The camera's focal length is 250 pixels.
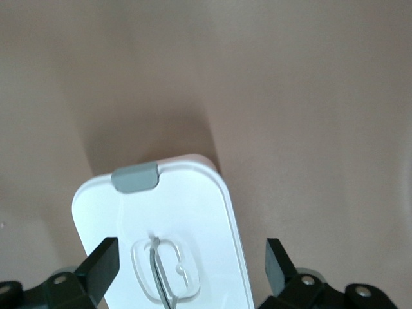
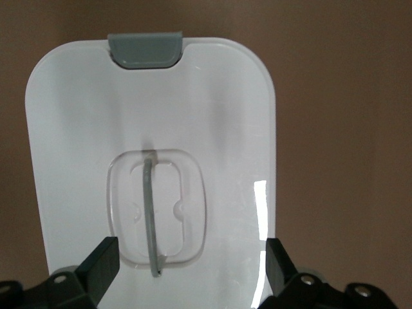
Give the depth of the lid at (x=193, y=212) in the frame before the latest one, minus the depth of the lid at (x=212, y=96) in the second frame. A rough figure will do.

119 mm

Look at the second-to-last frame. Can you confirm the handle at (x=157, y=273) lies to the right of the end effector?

No

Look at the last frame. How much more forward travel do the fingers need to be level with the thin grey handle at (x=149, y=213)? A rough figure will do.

82 mm

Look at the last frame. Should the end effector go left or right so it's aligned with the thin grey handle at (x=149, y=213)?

Left

